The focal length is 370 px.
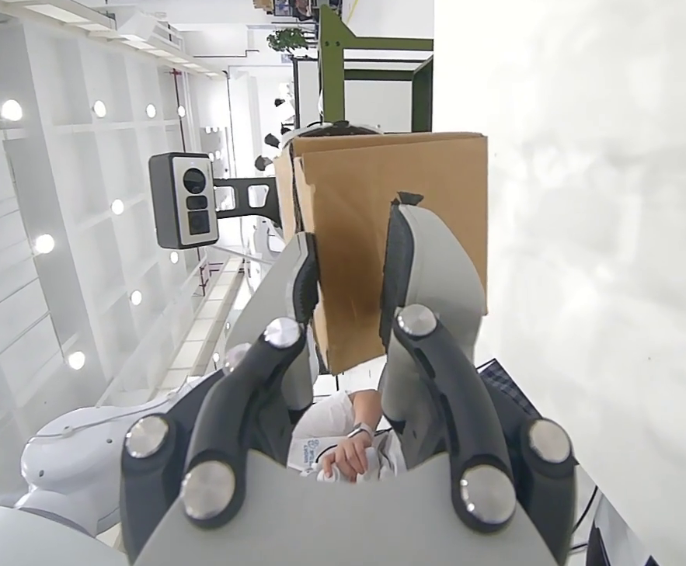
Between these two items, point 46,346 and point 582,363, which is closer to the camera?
point 582,363

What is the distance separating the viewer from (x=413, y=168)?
0.453 ft

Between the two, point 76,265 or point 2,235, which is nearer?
point 2,235

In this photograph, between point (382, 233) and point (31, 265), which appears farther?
point (31, 265)

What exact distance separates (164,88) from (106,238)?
10.022ft

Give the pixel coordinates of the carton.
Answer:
(389, 182)

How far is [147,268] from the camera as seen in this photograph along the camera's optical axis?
6147 millimetres

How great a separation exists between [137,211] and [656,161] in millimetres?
6735

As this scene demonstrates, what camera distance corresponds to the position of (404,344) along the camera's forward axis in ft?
0.284

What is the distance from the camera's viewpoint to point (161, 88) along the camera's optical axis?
20.707ft

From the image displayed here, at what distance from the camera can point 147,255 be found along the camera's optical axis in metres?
6.115

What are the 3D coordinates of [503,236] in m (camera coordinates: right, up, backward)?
(0.187, 0.052, -0.415)

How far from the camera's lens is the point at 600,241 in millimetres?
265

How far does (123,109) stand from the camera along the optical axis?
557.1 centimetres

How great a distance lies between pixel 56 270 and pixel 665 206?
5779 mm

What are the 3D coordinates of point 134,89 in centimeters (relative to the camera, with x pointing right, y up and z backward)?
(-343.8, 314.0, -580.5)

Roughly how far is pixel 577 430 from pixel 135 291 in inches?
253.82

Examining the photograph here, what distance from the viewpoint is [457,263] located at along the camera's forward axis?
0.317ft
